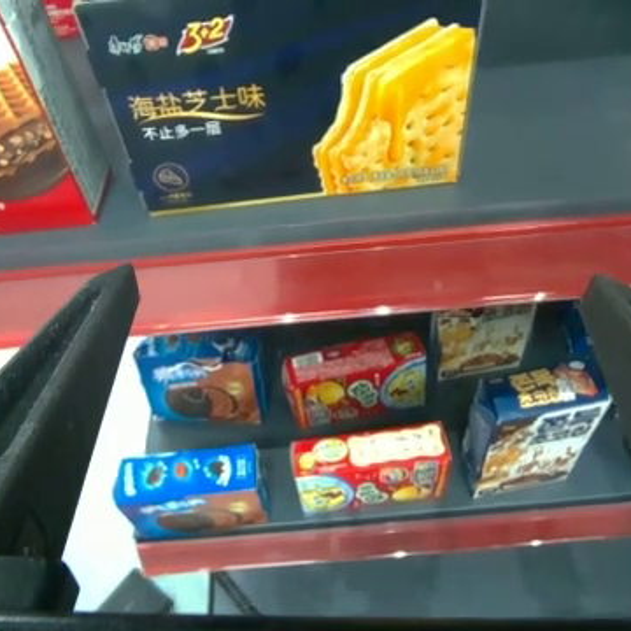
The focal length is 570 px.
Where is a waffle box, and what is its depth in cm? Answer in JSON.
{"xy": [291, 99], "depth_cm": 23.9}
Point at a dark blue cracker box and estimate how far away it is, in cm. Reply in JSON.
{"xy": [537, 411], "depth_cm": 45.7}
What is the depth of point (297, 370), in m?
0.57
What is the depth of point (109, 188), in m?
0.29
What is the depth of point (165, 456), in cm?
52.0
